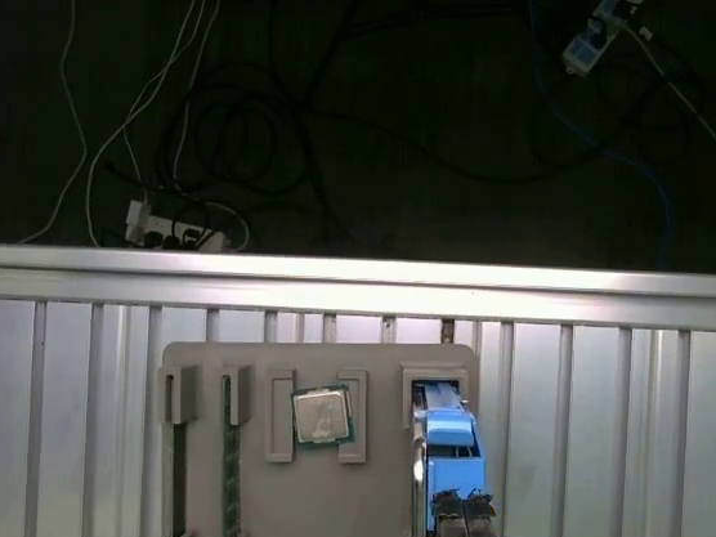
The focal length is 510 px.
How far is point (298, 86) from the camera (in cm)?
115.0
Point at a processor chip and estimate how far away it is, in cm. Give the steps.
Pixel: (321, 408)
Opposite edges: (319, 388), (325, 443)
Size in pixels = √((325 − 319)² + (443 − 388)²) = 55 px
Real size ≈ 3.5 cm
Depth = focal length × real size ÷ size in pixels = 510 × 3.5 ÷ 55 = 32.5 cm
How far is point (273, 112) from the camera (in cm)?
115.4
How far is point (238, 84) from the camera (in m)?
1.156
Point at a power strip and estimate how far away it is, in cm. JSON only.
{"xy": [146, 231], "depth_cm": 114.5}
